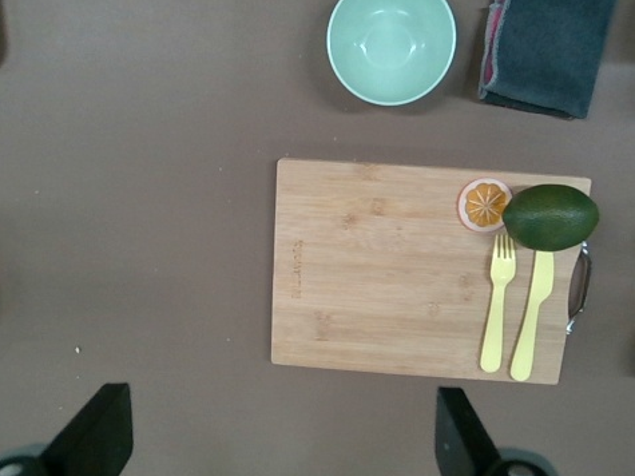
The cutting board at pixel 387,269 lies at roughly 569 millimetres from the camera.
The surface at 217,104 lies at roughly 551 millimetres from the camera.
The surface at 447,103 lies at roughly 533 millimetres from the camera.
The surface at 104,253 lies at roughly 604 millimetres from the camera.
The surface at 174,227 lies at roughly 590 millimetres from the camera.
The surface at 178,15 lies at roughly 530 millimetres from the camera.
